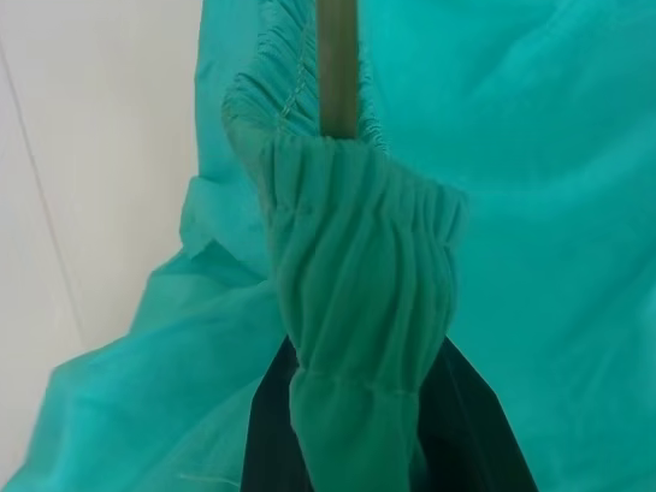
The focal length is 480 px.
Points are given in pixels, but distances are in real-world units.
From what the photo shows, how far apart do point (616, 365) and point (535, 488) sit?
138 millimetres

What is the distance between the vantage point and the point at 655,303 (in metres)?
0.175

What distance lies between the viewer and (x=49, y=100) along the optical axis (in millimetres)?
292

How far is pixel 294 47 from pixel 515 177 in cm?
12.4

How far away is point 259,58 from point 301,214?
51mm

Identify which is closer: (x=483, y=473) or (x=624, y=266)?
(x=483, y=473)

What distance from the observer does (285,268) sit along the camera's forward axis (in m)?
0.060

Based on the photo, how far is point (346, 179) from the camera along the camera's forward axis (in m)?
0.059

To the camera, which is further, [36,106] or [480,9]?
[36,106]

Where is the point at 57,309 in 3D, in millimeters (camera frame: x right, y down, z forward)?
(-146, 35, 252)

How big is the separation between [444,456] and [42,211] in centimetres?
28.2

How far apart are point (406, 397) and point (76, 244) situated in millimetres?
248

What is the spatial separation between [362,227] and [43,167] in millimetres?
285

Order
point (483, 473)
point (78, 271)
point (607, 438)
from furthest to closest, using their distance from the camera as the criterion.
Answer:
1. point (78, 271)
2. point (607, 438)
3. point (483, 473)

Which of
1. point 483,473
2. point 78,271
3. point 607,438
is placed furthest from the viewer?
point 78,271

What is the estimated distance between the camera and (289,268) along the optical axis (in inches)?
2.36

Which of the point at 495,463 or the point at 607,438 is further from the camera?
the point at 607,438

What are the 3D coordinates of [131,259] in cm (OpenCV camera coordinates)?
(-10.1, 0.7, 24.2)

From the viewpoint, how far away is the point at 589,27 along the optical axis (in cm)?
19.9

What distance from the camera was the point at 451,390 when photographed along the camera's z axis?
0.067m

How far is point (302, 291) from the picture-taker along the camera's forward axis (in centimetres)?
6.0

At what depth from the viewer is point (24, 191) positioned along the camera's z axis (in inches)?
11.03

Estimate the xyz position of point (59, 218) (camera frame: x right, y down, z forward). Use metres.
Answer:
(-0.153, -0.016, 0.266)
